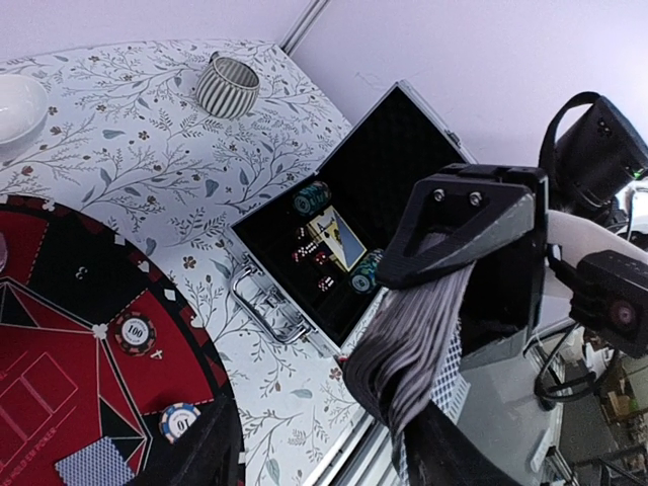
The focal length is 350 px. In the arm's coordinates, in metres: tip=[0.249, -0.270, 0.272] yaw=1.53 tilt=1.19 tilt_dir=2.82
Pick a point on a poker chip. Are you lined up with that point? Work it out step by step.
Poker chip: pixel (176, 419)
Spot straight below the gripper: (164, 433)
Gap right in the image ~ 0.008 m
Gap up in the image ~ 0.014 m
Image right, in the arm's axes = (cos(yaw), sin(yaw)) = (cos(1.53), sin(1.53)) = (0.041, 0.999)
Image up, in the arm's axes = (-sin(yaw), cos(yaw)) = (-0.999, 0.041)
Move = gap right * image right + gap up * image up = 0.008 * (0.041, 0.999) + 0.014 * (-0.999, 0.041) = (-0.014, 0.009) m
New position = tip + move = (0.249, -0.270) + (-0.014, 0.009) = (0.235, -0.261) m
Length of the move = sqrt((-0.014)**2 + 0.009**2) = 0.017 m
Lined up (within 0.02 m)? 0.017 < 0.02, so yes
